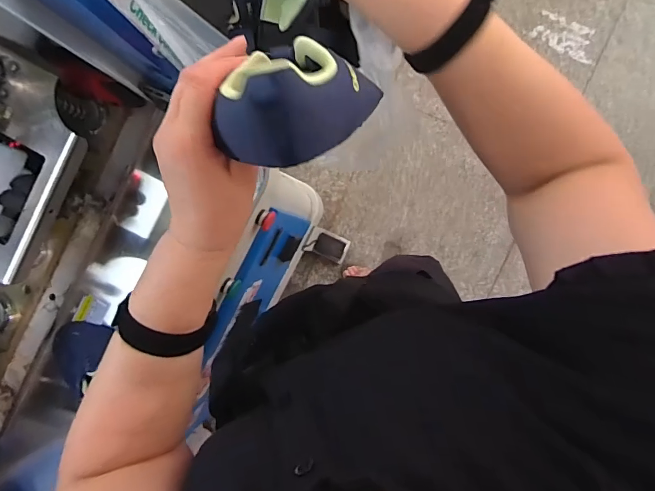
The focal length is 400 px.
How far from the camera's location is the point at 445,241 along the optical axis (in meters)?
1.40

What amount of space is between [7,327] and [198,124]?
672 millimetres

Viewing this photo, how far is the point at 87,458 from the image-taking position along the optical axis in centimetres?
31.2

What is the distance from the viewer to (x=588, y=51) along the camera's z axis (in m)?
1.38

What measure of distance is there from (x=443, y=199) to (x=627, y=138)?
2.173 ft

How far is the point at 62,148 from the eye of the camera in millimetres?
490

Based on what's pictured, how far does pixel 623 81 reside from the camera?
1344mm

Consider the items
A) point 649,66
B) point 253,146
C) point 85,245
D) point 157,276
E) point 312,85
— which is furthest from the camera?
point 649,66

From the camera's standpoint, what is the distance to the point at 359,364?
0.33 meters

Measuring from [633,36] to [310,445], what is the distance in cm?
174.1

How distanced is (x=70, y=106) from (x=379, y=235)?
3.295 feet

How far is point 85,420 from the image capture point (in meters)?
0.32

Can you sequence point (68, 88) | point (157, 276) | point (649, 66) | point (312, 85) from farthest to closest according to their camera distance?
point (649, 66) > point (68, 88) > point (157, 276) > point (312, 85)

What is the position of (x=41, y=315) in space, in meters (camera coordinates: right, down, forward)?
(-0.498, 0.122, 0.694)

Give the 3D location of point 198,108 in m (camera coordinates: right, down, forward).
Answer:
(-0.082, -0.087, 0.254)

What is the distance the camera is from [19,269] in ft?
1.67

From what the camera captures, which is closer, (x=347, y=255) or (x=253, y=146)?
(x=253, y=146)

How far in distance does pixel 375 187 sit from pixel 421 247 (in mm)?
270

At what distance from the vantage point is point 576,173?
1.007 feet

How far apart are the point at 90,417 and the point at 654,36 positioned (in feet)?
6.09

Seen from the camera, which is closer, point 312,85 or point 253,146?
point 312,85

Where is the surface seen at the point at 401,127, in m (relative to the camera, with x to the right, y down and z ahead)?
(0.252, -0.403, 1.357)
